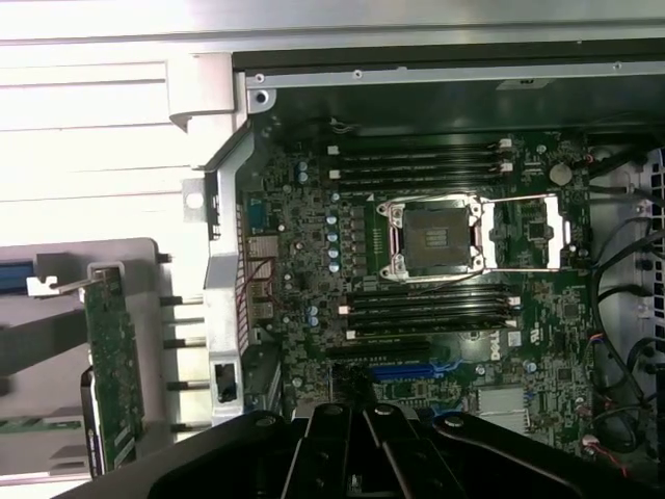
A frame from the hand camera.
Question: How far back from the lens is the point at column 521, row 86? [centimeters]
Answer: 23.7

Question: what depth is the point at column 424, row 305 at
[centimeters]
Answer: 36.1

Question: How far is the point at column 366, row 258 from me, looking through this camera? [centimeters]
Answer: 35.9

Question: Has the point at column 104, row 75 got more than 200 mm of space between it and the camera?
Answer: Yes

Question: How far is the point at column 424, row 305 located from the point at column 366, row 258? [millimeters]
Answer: 66

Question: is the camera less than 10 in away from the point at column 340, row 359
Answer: No

